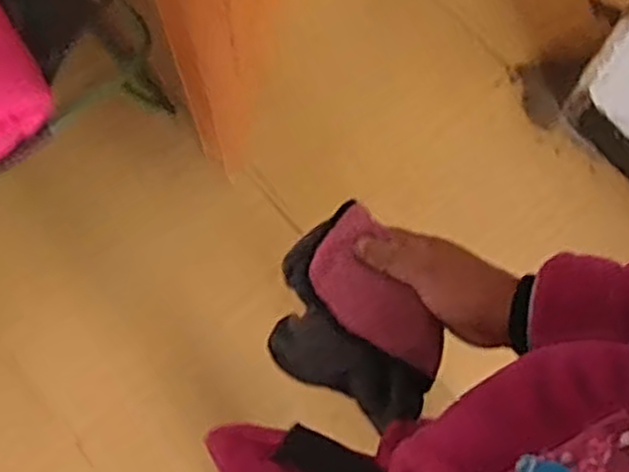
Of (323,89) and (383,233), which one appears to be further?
(323,89)

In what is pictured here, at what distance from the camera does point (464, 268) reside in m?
0.53

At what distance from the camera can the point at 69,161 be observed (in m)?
1.54

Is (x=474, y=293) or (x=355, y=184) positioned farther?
(x=355, y=184)

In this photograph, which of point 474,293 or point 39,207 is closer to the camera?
point 474,293

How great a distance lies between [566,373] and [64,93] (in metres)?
1.39

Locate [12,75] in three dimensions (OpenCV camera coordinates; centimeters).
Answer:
(-51.8, -27.5, 127.2)

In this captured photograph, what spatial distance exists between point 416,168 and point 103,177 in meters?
0.67

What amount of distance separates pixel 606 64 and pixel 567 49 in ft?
0.71

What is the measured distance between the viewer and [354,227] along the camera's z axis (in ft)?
1.77

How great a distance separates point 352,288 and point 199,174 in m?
1.06

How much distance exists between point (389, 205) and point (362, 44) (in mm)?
345

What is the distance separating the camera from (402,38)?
1.58 m

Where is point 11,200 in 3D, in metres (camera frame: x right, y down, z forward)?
(-0.630, -0.074, 1.542)

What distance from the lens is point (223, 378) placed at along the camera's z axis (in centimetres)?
157.6

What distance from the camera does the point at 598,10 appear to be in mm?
1724

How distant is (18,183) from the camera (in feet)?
5.06

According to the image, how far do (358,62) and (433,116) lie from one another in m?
0.20

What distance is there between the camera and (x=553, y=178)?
156.9 cm

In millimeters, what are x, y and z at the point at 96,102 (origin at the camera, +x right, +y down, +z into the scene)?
(-448, -274, 1521)

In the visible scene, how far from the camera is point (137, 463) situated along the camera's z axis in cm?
154.5
